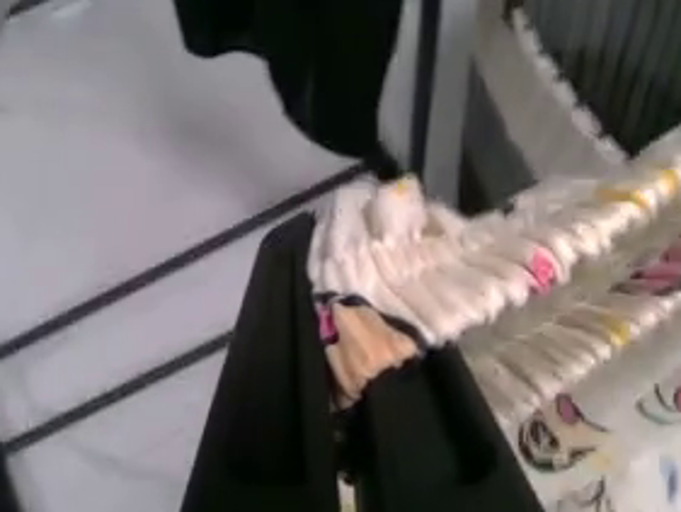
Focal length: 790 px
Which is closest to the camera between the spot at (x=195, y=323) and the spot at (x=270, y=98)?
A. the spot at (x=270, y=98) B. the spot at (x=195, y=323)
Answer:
B.
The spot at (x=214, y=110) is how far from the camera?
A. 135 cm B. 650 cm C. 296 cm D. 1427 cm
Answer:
A.
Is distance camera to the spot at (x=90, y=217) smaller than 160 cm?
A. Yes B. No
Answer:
A.
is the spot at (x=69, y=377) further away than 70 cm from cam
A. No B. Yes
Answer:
B.
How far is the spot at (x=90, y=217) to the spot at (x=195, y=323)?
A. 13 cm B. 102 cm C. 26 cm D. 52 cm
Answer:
C.
